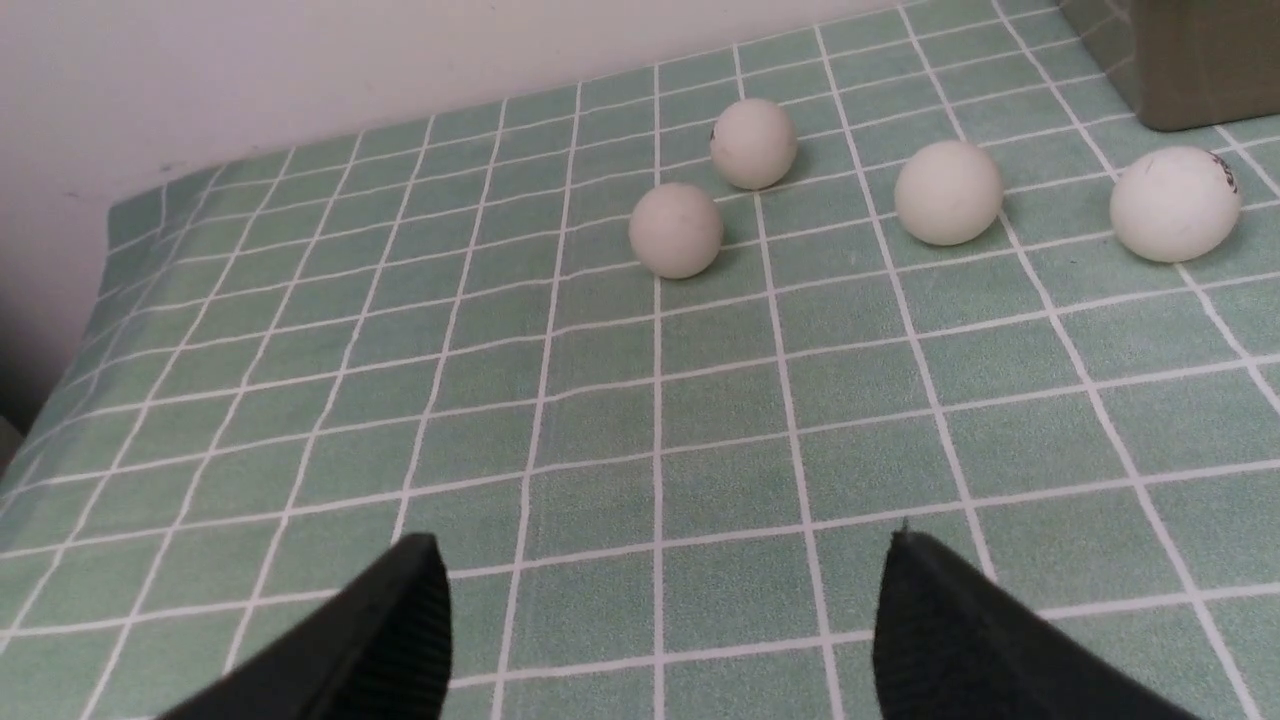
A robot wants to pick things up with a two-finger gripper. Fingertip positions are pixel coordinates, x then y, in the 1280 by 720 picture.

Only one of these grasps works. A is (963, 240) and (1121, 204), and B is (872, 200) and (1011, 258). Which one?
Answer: B

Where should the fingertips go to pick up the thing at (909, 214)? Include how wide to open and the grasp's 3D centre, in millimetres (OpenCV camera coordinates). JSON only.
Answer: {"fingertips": [[871, 205], [1032, 233]], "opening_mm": 65, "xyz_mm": [121, -61, 360]}

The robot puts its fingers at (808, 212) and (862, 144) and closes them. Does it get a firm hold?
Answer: No

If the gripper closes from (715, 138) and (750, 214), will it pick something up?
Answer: Yes

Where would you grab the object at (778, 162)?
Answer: [[676, 187], [840, 148]]

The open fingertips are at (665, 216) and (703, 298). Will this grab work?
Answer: Yes

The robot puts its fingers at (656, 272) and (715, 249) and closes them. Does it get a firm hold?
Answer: No

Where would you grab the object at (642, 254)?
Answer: [[589, 256], [783, 242]]

